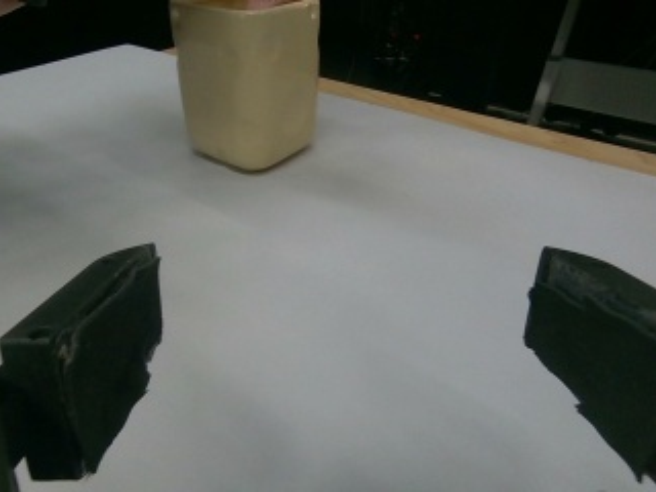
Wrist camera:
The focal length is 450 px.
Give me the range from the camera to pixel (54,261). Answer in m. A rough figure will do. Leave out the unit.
0.24

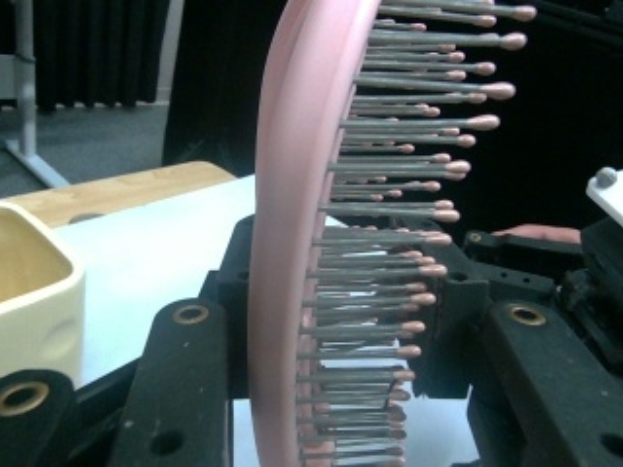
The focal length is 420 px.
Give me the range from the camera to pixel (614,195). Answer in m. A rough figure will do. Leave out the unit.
0.16

